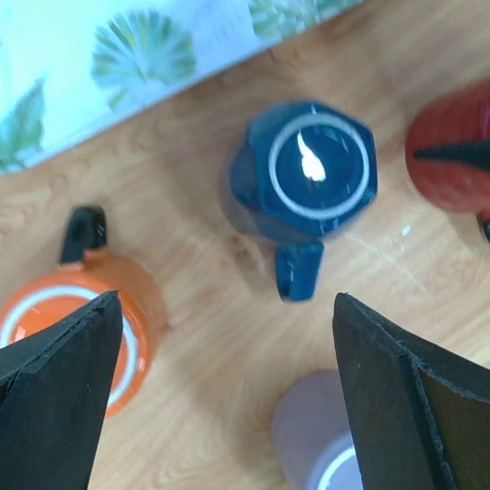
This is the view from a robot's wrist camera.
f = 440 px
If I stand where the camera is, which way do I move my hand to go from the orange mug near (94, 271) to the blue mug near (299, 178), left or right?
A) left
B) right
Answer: B
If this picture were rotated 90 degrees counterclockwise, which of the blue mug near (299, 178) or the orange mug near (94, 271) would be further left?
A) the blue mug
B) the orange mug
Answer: A
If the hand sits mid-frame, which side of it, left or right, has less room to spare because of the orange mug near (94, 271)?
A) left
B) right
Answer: A
